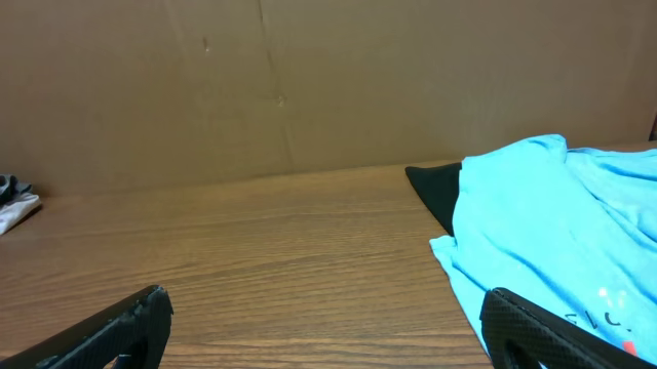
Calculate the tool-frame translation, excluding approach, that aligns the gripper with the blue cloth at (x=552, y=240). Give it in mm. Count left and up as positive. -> (-245, -134)
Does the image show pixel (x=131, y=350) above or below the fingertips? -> below
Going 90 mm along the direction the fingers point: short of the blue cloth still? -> yes
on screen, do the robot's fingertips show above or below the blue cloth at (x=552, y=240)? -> below
